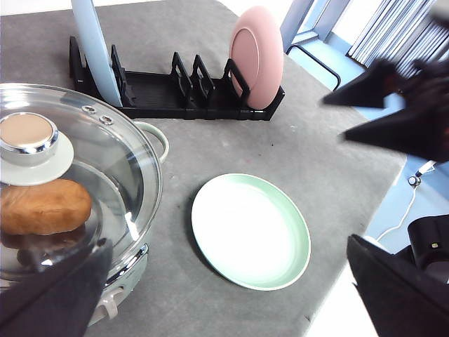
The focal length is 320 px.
[INFO] camera range to the potato near [52, 207] (centimetres): 32.8
[INFO] the green plate near [251, 232] width (real) (centimetres): 20.5
[INFO] the green plate near [251, 232] z distance from camera (centimetres): 52.5
